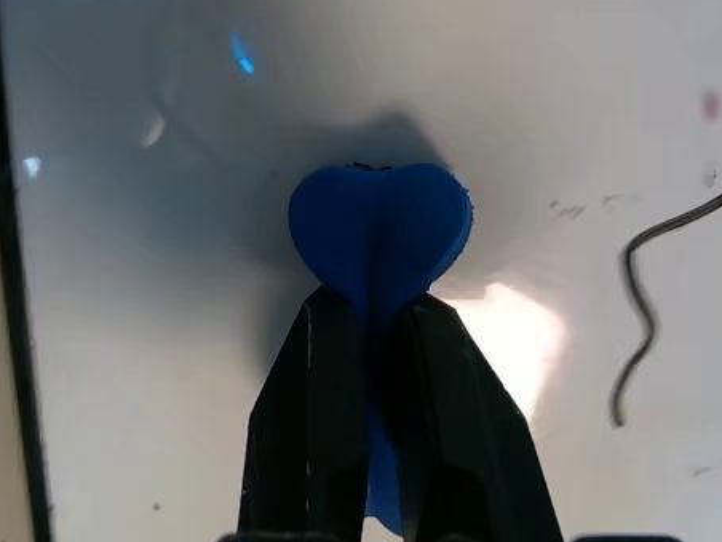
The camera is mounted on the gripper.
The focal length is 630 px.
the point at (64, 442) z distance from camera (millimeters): 133
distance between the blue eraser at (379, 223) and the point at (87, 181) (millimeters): 56
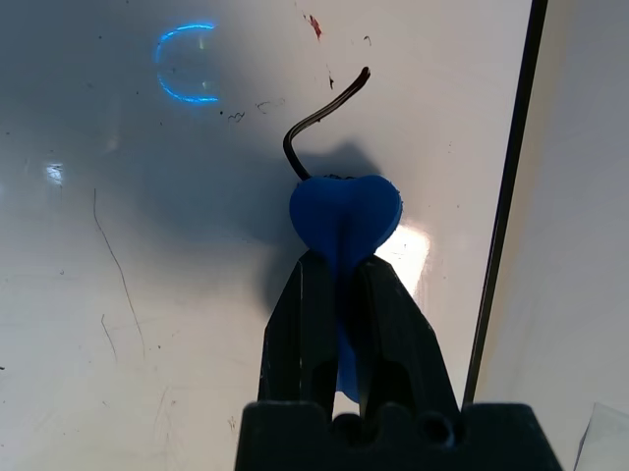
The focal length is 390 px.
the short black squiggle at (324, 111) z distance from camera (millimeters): 119
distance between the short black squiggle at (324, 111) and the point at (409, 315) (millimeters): 66
